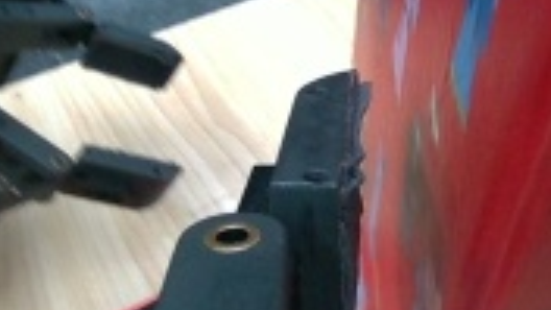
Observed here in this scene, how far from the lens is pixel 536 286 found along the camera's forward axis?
0.170 feet

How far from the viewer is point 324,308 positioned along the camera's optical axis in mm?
83

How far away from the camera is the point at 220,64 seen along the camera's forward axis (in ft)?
1.390

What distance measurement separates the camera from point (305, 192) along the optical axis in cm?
7.9

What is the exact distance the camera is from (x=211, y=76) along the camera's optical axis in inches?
16.42

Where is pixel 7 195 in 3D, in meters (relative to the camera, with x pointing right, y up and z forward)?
(-0.090, -0.013, 0.250)

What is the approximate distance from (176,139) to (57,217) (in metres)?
0.071

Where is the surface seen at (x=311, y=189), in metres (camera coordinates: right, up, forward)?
(0.004, -0.004, 0.079)

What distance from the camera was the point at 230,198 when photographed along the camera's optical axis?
13.88 inches

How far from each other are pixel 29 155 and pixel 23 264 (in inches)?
4.23

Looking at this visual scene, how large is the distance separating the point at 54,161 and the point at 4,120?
0.022 meters

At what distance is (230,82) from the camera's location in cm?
41.1

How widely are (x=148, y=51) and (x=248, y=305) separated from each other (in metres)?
0.270

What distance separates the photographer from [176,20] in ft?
4.733

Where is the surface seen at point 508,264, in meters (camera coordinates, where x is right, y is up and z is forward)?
(0.018, -0.008, 0.050)

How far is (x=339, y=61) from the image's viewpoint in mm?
414
